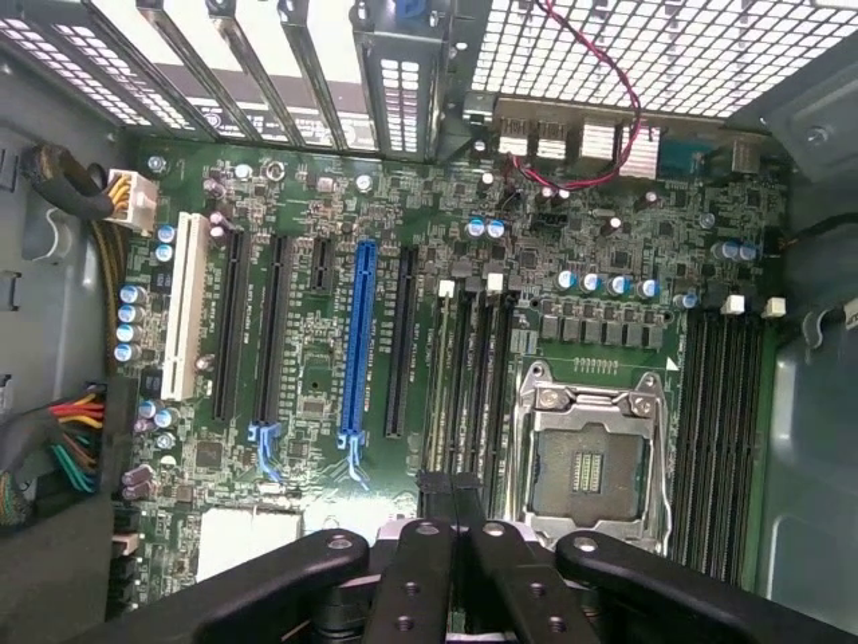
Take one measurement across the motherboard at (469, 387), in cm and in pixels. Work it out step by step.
True size ~ 27.4 cm
Opposite edges: (122, 371), (681, 398)
Size in the image = sqrt((681 - 122)**2 + (398 - 371)**2) = 560 px
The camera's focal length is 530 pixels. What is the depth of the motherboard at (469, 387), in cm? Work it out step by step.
Depth = focal length * true size / size in the image = 530 * 27.4 / 560 = 25.9 cm
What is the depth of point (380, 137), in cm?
23.3
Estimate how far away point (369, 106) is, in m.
0.201
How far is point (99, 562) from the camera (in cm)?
22.1
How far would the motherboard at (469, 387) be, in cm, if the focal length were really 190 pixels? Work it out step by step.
Depth = focal length * true size / size in the image = 190 * 27.4 / 560 = 9.3 cm
